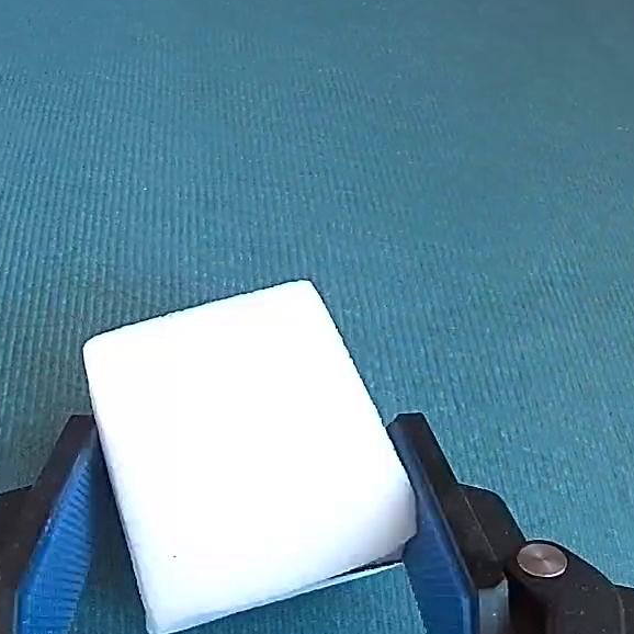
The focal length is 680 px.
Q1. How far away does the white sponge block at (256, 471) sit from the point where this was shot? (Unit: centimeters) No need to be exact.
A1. 10 cm.

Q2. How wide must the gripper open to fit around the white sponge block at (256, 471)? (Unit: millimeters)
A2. 44 mm.

